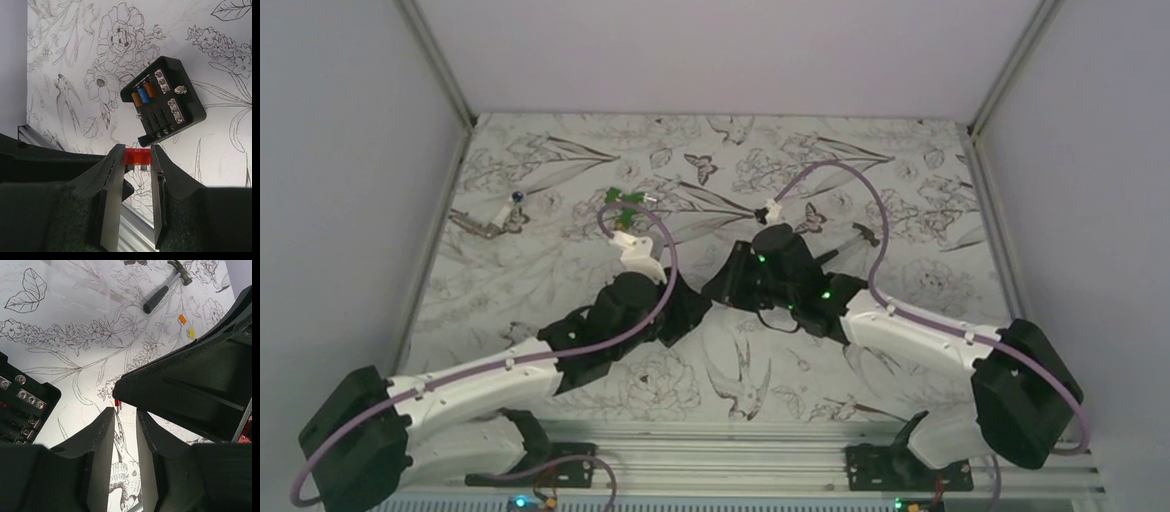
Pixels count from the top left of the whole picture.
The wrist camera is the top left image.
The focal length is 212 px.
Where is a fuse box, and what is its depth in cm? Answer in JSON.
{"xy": [162, 101], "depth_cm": 25.7}
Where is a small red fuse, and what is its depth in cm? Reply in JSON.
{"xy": [138, 156], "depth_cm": 15.0}
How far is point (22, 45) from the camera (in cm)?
58.3
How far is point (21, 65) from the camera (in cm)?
59.6
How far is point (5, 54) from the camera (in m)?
0.56
